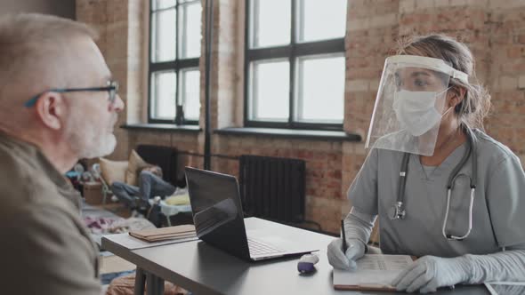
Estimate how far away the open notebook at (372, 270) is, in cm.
165.1
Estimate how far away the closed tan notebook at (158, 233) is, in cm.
214.8
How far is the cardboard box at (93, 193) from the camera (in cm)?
703.5
